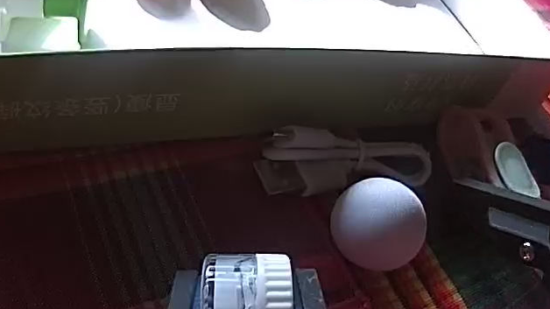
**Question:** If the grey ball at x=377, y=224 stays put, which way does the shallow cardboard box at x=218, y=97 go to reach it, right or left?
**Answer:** right

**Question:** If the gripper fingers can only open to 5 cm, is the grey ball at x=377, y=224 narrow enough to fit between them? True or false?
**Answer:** true

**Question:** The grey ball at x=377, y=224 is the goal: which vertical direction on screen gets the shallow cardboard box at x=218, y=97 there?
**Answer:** down

